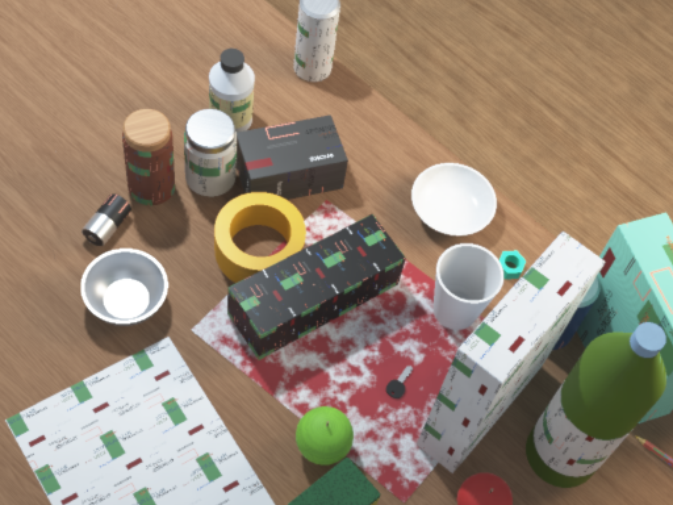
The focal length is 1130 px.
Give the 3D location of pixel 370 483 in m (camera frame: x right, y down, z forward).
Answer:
(0.037, 0.257, 1.244)

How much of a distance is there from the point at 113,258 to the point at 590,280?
1.883 feet

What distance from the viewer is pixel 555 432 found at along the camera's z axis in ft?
4.005

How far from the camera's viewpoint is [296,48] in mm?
1539

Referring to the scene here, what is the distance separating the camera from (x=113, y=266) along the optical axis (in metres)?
1.378

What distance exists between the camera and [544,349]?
48.94 inches

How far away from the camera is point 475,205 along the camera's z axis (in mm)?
1491

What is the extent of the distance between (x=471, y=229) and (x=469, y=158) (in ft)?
3.154

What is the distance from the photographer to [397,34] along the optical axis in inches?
100.68

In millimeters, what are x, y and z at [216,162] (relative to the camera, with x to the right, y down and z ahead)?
(-148, -111, 1394)

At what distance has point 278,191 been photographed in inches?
56.97

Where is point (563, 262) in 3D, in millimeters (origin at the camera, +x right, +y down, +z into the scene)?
(234, 10, 1156)

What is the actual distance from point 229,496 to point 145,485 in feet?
0.311

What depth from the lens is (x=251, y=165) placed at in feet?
4.645

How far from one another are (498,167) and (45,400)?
4.390 ft

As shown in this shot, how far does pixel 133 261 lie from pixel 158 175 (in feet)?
0.358

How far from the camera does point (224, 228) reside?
1384 millimetres

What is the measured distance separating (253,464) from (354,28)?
4.857 feet
